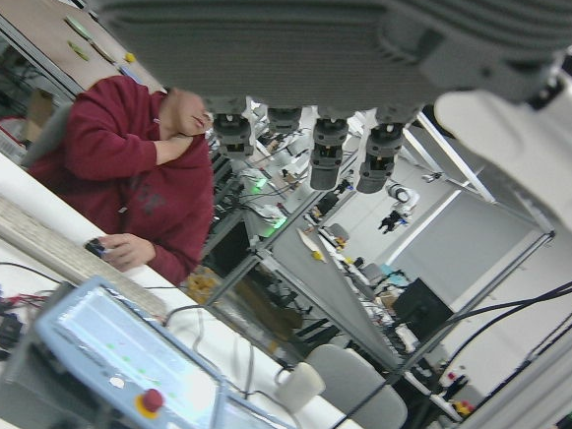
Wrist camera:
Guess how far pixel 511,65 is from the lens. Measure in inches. 2.7 inches
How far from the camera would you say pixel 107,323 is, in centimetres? 60.3 centimetres
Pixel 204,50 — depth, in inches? 3.2 inches
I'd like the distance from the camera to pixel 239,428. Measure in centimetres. 69.1 centimetres
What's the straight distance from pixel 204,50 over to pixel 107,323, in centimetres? 59.3 centimetres
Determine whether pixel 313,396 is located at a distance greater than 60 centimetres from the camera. yep
